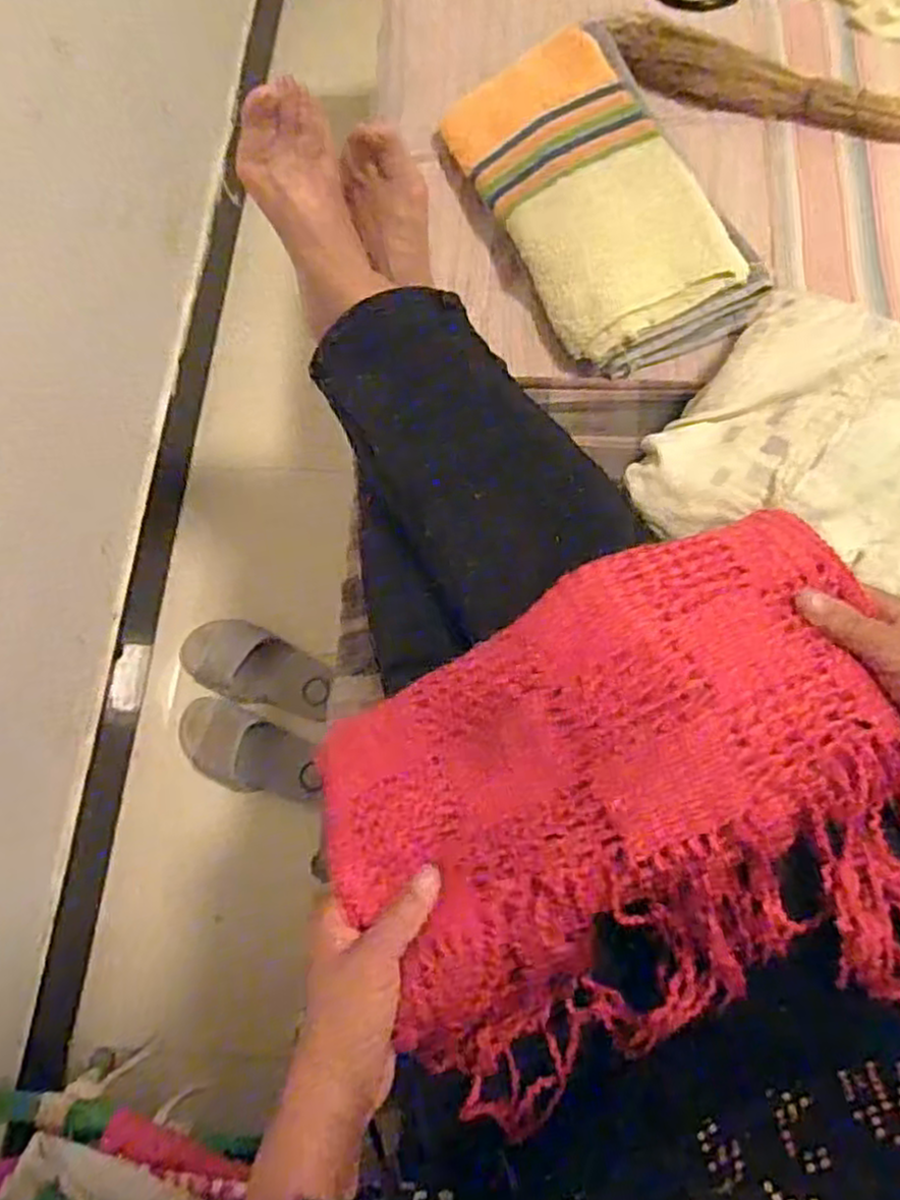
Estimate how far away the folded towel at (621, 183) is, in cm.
68.9
